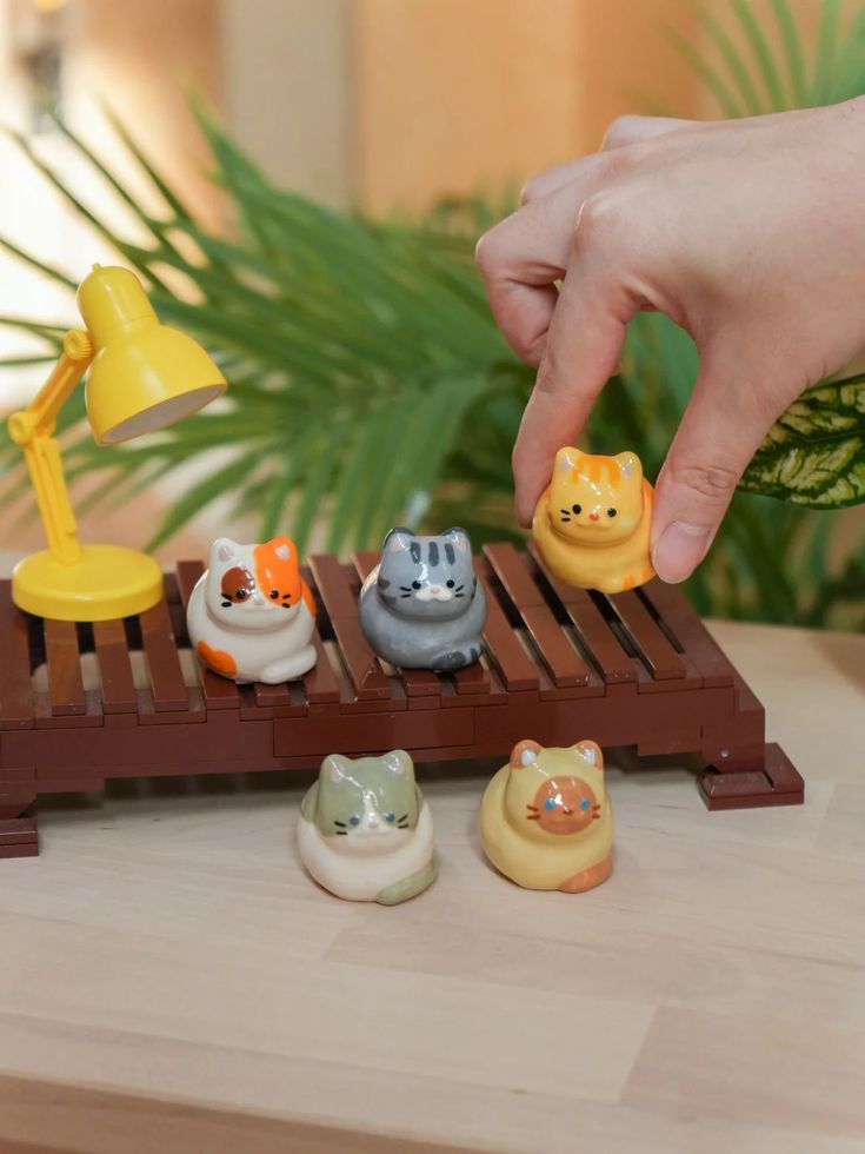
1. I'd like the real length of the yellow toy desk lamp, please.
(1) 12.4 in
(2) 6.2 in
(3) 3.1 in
(3)
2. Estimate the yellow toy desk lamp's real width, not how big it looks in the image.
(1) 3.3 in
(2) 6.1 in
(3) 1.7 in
(3)
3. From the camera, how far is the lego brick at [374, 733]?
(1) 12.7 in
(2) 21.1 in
(2)
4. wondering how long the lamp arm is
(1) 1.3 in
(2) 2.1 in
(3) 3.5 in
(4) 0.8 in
(2)
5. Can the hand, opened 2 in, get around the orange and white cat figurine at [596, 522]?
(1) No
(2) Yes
(2)
